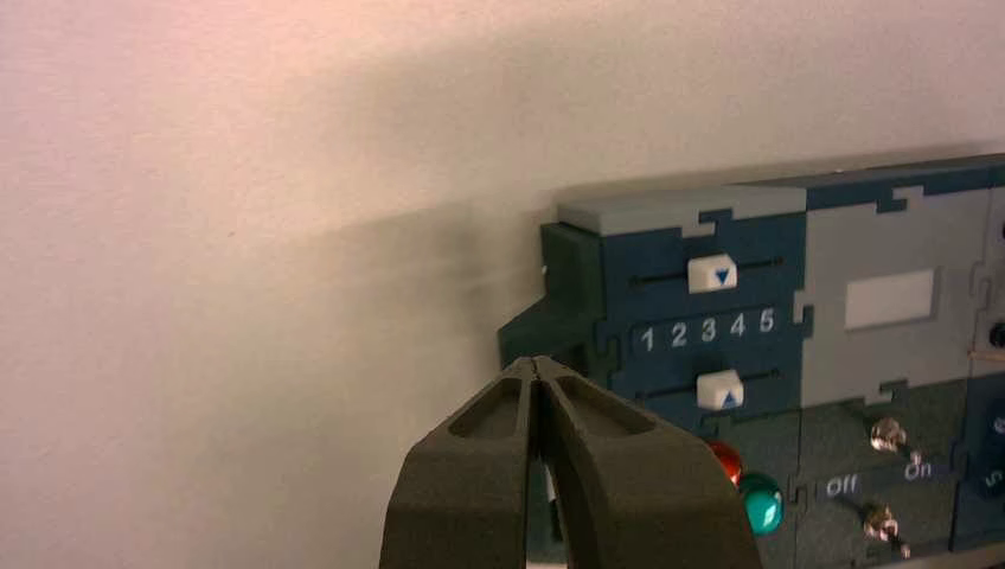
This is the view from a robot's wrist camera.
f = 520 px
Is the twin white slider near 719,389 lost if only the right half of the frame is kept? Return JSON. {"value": "no"}
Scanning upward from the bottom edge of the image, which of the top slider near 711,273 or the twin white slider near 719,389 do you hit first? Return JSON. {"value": "the twin white slider"}
